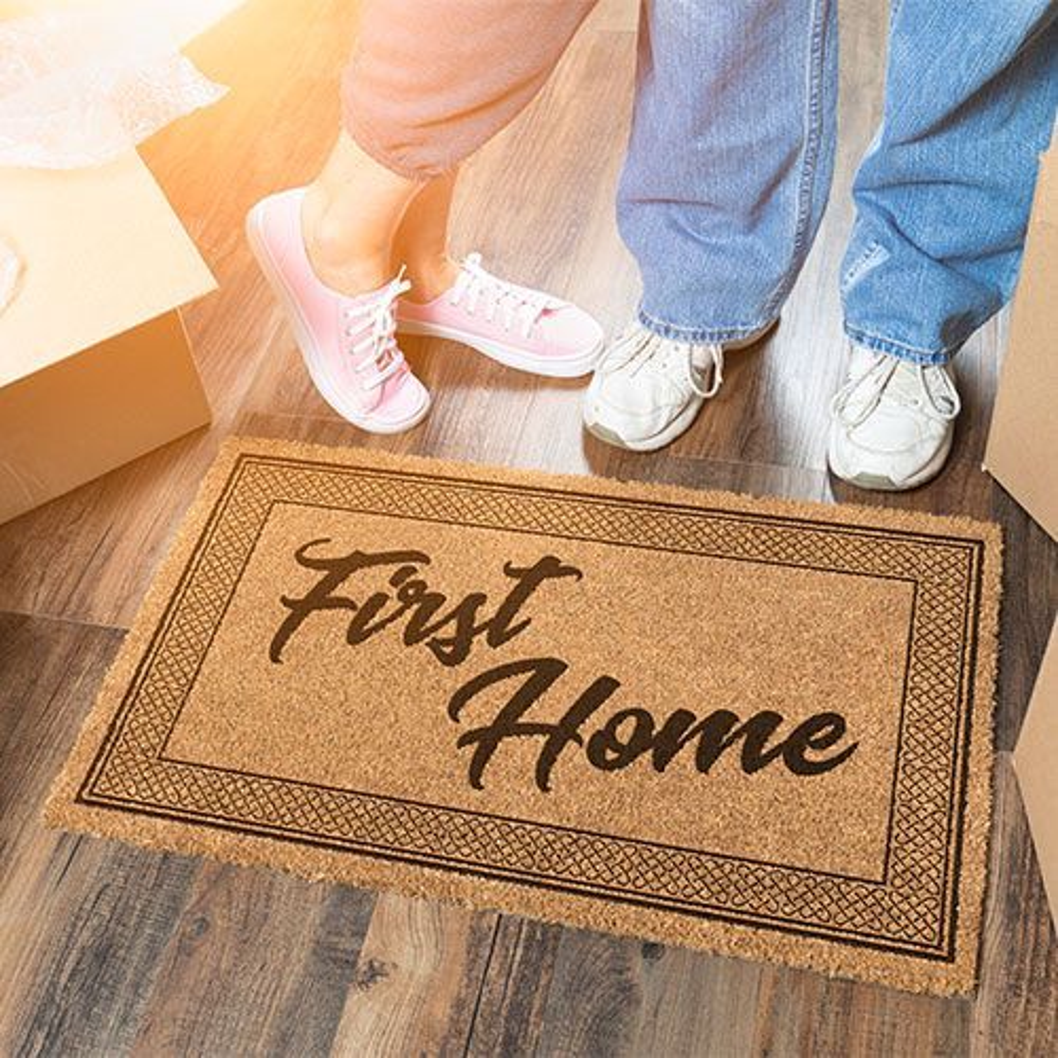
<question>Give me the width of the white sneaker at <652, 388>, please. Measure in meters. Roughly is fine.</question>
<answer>0.1 m</answer>
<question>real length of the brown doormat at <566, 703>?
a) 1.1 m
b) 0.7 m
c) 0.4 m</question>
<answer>b)</answer>
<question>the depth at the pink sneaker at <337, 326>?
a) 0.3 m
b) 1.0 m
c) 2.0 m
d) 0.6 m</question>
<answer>c)</answer>
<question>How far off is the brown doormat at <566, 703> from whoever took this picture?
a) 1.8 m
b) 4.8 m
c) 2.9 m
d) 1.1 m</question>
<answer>a)</answer>
